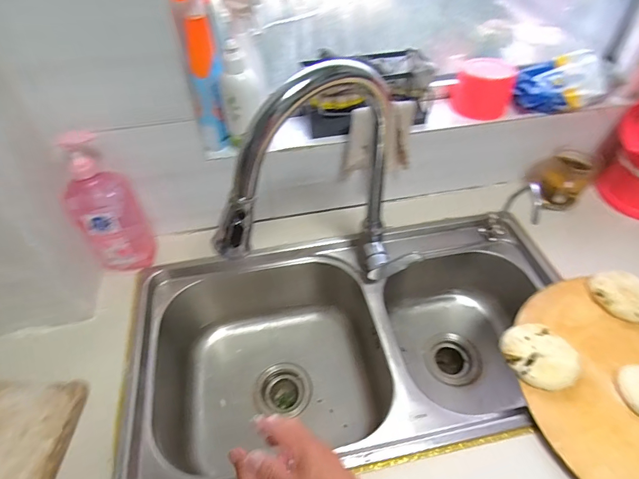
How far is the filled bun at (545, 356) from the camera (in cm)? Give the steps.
Opposite edges: (503, 355), (579, 355)
Real size ≈ 11.3 cm
Size in the image = 579 - 503 = 76 px
Focal length ≈ 390 px
Depth = focal length * real size / size in the image = 390 * 11.3 / 76 = 58.0 cm
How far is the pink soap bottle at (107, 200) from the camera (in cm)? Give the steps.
Opposite edges: (63, 134), (137, 269)
Real size ≈ 25.8 cm
Size in the image = sqrt((137 - 63)^2 + (269 - 134)^2) = 154 px
Depth = focal length * real size / size in the image = 390 * 25.8 / 154 = 65.3 cm
